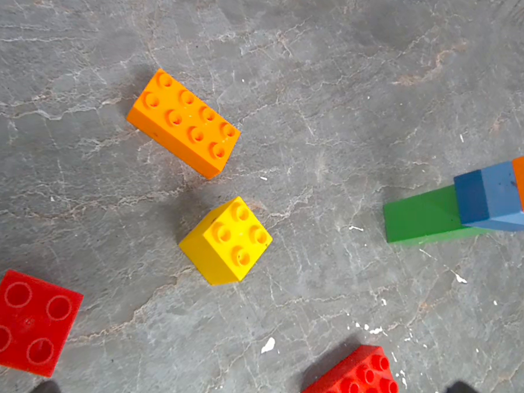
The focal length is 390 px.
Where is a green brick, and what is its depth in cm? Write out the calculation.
Position in the image: (423, 219)
Edges: (431, 191), (439, 240)
Span in pixels = √((439 - 431)² + (240 - 191)²) = 50 px
Real span ≈ 3.5 cm
Depth = focal length × real span / span in pixels = 390 × 3.5 / 50 = 27.3 cm
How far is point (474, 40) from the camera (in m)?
0.511
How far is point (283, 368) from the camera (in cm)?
24.9
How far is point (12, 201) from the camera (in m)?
0.196
